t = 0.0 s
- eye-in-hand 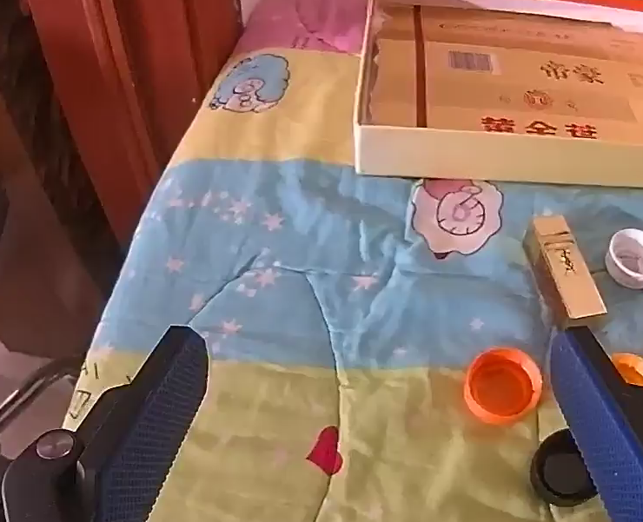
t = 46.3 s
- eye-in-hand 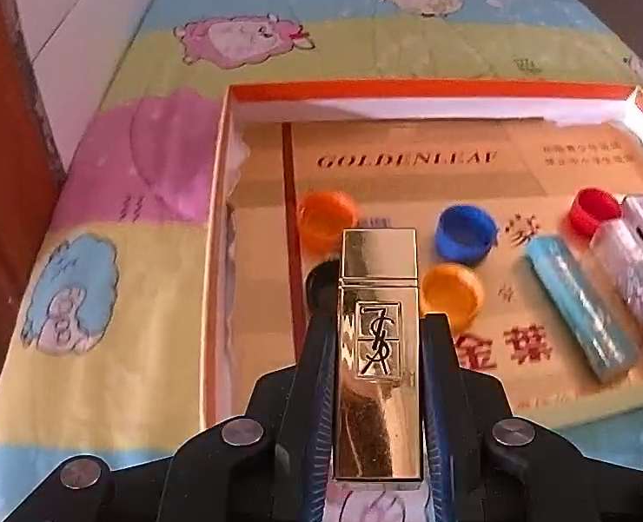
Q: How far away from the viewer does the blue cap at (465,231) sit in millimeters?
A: 271 mm
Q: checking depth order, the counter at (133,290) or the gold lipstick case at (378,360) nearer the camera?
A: the gold lipstick case
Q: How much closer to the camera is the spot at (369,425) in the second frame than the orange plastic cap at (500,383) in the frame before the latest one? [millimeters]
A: 97 mm
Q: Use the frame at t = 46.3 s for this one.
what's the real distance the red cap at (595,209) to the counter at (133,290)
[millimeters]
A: 257 mm
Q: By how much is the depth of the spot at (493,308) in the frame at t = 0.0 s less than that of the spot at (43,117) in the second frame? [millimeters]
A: 58 mm
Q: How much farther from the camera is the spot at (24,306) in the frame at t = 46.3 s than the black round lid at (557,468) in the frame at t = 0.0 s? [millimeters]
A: 78 mm
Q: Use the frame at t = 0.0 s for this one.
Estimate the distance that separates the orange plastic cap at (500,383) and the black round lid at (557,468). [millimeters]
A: 44 mm
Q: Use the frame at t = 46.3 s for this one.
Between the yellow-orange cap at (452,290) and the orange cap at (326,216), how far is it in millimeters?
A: 73 mm
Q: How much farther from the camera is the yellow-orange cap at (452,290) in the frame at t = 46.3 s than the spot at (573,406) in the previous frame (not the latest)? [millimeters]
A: 151 mm
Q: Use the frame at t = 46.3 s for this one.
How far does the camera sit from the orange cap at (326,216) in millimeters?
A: 271 mm
